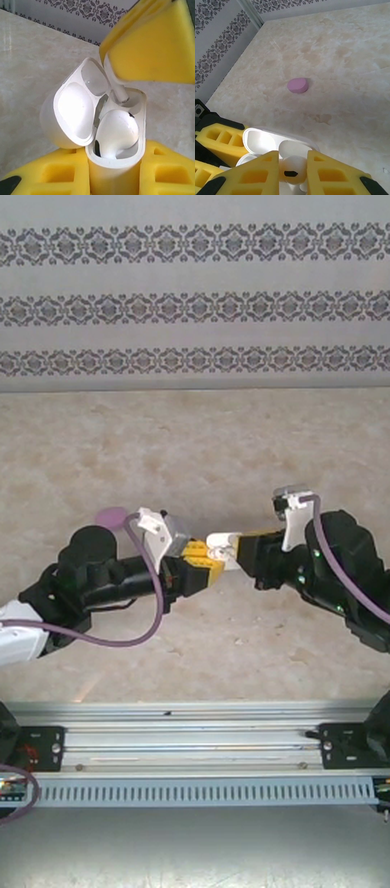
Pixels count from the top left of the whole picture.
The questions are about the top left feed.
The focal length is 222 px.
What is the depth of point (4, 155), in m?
0.319
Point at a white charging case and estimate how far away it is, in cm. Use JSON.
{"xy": [74, 108], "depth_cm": 8.4}
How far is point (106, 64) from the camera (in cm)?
10.2
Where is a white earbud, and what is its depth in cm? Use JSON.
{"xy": [117, 130], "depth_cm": 7.5}
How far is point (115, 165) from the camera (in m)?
0.071
